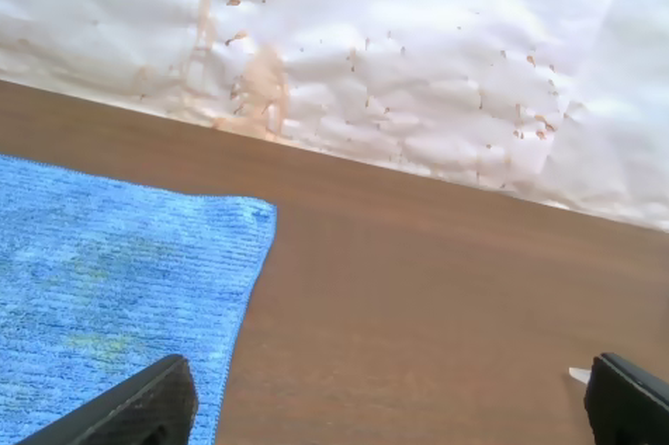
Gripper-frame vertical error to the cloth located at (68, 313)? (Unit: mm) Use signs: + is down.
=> 111
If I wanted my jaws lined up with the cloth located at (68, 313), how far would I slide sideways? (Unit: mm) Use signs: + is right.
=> -208
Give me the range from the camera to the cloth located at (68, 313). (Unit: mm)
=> 288
